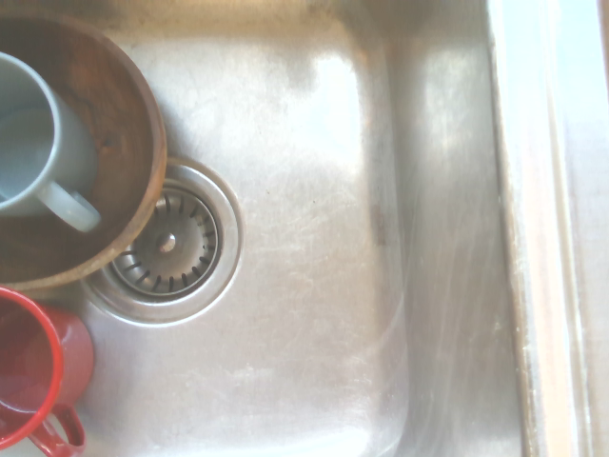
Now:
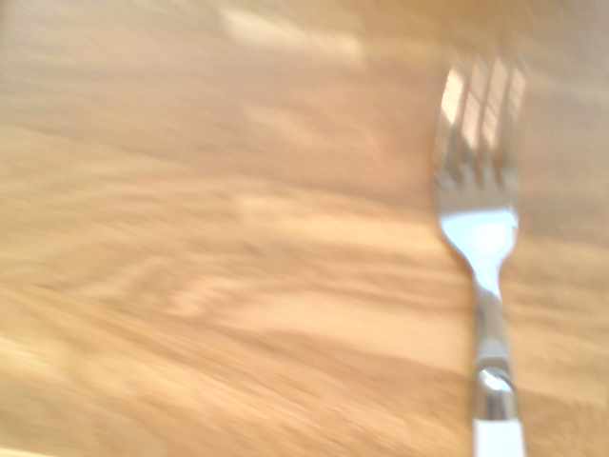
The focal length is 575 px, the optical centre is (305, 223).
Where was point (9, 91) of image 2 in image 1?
out of view
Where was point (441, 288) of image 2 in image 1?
out of view
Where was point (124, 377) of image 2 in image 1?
out of view
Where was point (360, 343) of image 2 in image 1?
out of view
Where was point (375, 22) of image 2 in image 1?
out of view
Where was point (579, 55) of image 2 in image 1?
out of view
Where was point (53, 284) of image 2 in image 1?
out of view
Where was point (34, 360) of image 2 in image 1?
out of view
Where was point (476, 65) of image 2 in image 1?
out of view
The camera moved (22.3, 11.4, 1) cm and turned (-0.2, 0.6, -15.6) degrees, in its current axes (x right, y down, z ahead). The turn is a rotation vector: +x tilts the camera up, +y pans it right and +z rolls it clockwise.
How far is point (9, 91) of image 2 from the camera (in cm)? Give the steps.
Same point in image 1: out of view, so can't triangulate
Depth by eye ≈ 20.2 cm
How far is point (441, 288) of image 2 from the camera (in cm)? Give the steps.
Same point in image 1: out of view, so can't triangulate
Depth by eye ≈ 19.4 cm
